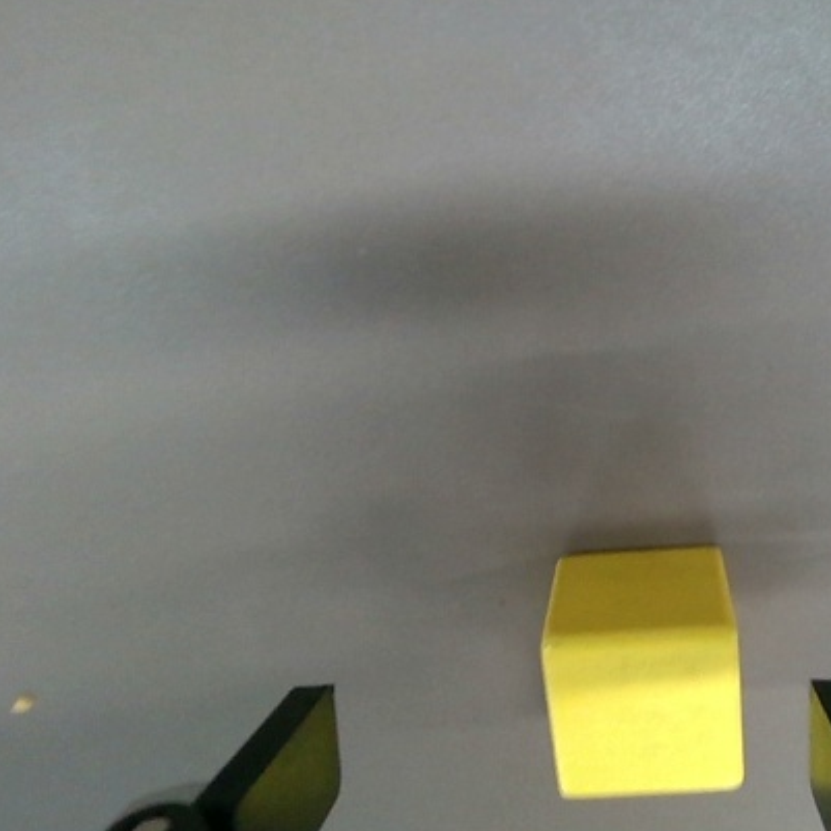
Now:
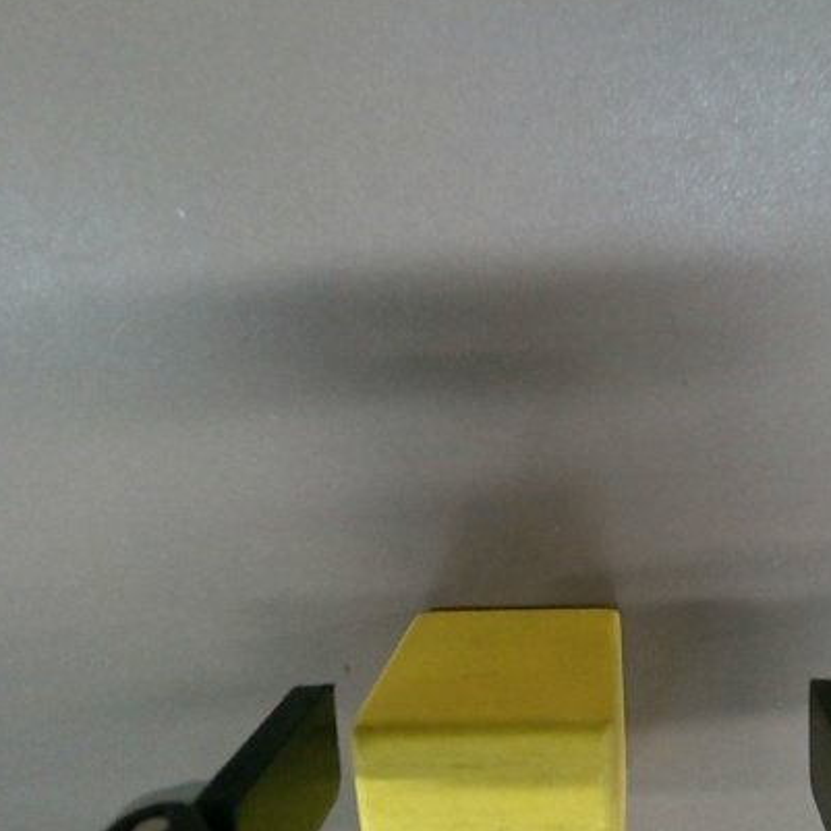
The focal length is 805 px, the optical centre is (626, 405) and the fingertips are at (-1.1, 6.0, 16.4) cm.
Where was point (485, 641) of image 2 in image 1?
[621, 576]
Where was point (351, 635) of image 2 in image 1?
[504, 578]
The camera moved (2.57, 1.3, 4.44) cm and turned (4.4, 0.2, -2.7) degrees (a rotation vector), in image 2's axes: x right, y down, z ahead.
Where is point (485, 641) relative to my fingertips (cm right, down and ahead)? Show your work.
Same point in image 1: (621, 576)
Lens distortion: small
Corrected for the turn = (621, 576) rotated by (-4.4, -0.2, 2.7) degrees = (608, 641)
Disparity in x = 608 − 485 = 123 px
Pixels from centre = 608 − 626 = -18 px
Depth = (focal length × move right − pixels from centre × move ahead) ÷ disparity = (805 × 2.57 − (-18) × 4.44) ÷ 123 = (2068.85 − (-79.92)) ÷ 123 = 2148.77 ÷ 123 = 17.5 cm
Right of the camera = (x − centre x) × depth ÷ focal length = (485 − 626) × 17.5 ÷ 805 = -3.1 cm
Down from the camera = (y − centre y) × depth ÷ focal length = (641 − 405) × 17.5 ÷ 805 = 5.1 cm
Offset = (right, down, depth) − fingertips = (-3.1, 5.1, 17.5) − (-1.1, 6.0, 16.4) = (-2.0, -0.9, 1.1) cm
Between the fingers? maybe
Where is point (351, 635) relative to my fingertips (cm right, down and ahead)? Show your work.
Same point in image 1: (504, 578)
Lens distortion: small
Corrected for the turn = (504, 578) rotated by (-4.4, -0.2, 2.7) degrees = (489, 638)
Disparity in x = 489 − 351 = 138 px
Pixels from centre = 489 − 626 = -137 px
Depth = (focal length × move right − pixels from centre × move ahead) ÷ disparity = (805 × 2.57 − (-137) × 4.44) ÷ 138 = (2068.85 − (-608.28)) ÷ 138 = 2677.13 ÷ 138 = 19.4 cm
Right of the camera = (x − centre x) × depth ÷ focal length = (351 − 626) × 19.4 ÷ 805 = -6.6 cm
Down from the camera = (y − centre y) × depth ÷ focal length = (635 − 405) × 19.4 ÷ 805 = 5.5 cm
Offset = (right, down, depth) − fingertips = (-6.6, 5.5, 19.4) − (-1.1, 6.0, 16.4) = (-5.5, -0.5, 3.0) cm
Between the fingers? no
